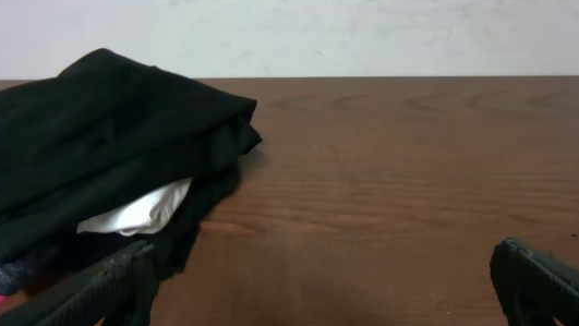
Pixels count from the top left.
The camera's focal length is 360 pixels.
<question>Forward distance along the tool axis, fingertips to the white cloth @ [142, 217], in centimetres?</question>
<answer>approximately 12.1 centimetres</answer>
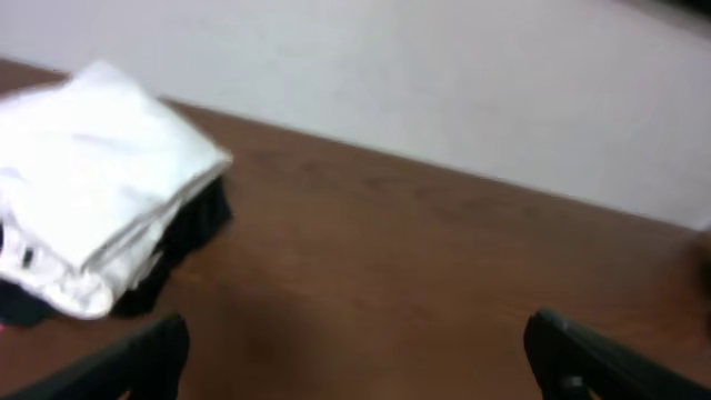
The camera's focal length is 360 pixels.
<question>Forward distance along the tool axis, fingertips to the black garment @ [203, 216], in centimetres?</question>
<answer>approximately 28.1 centimetres</answer>
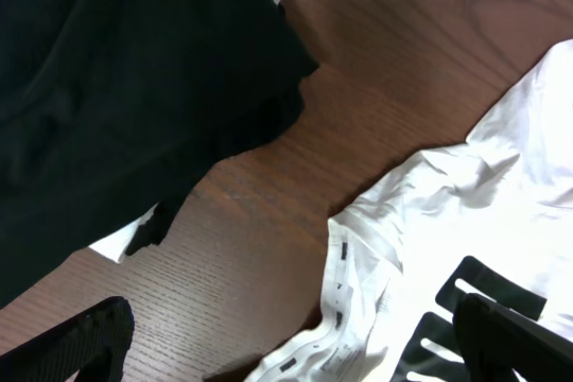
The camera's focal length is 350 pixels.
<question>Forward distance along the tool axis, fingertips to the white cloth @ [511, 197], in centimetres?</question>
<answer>approximately 19.2 centimetres</answer>
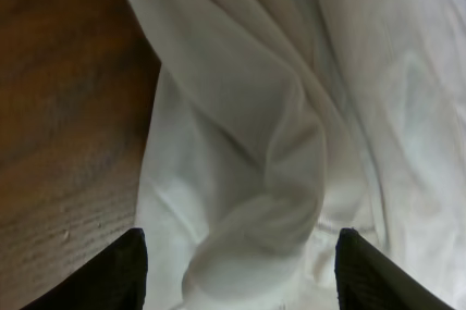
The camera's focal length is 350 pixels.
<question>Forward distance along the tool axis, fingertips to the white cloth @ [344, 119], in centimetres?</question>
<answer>approximately 3.0 centimetres</answer>
